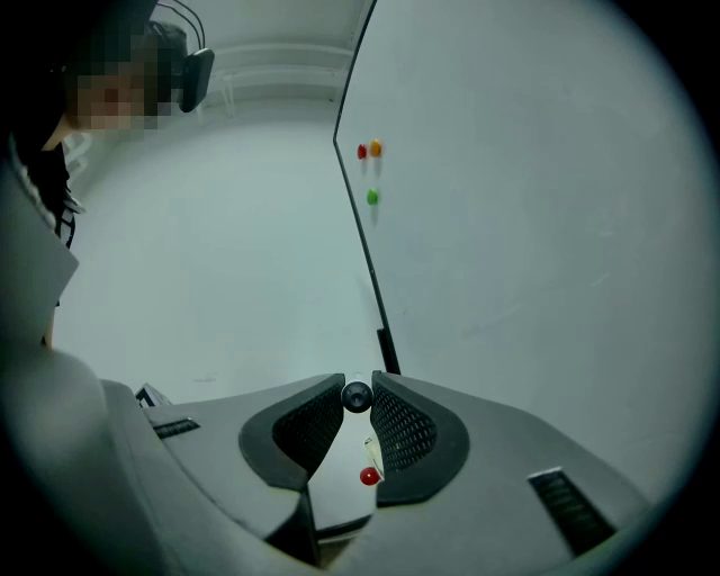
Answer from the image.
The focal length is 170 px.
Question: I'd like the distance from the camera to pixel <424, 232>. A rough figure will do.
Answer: Depth: 0.18 m.

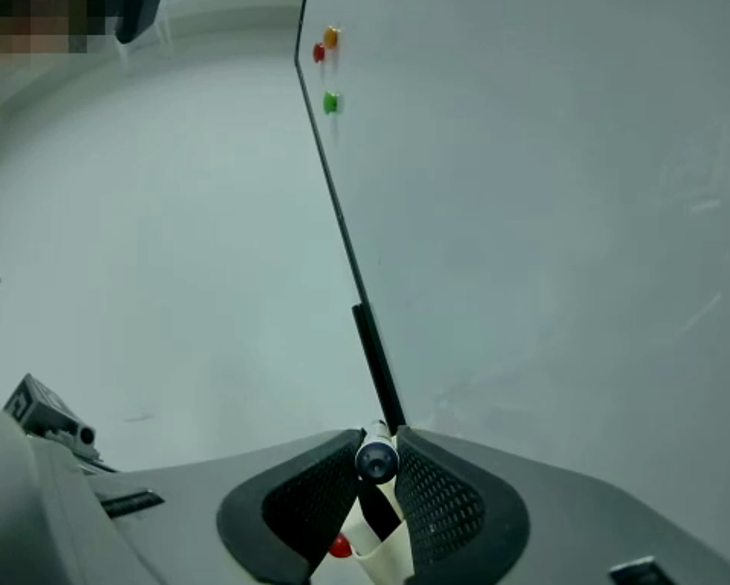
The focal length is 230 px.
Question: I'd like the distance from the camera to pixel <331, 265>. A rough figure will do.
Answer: Depth: 0.32 m.

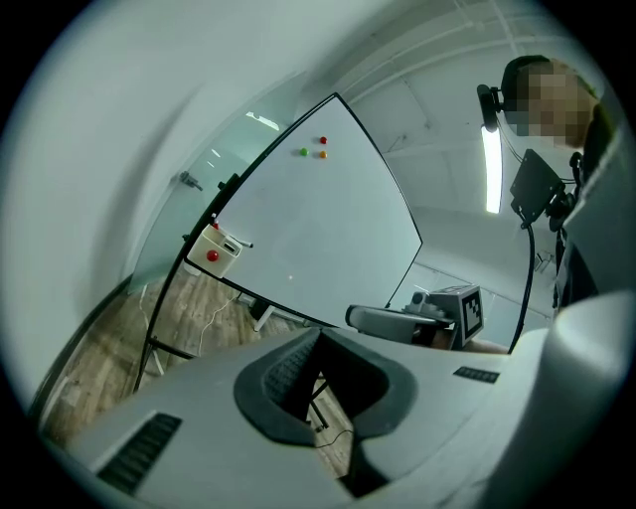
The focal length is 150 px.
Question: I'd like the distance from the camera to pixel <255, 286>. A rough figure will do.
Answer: Depth: 0.54 m.

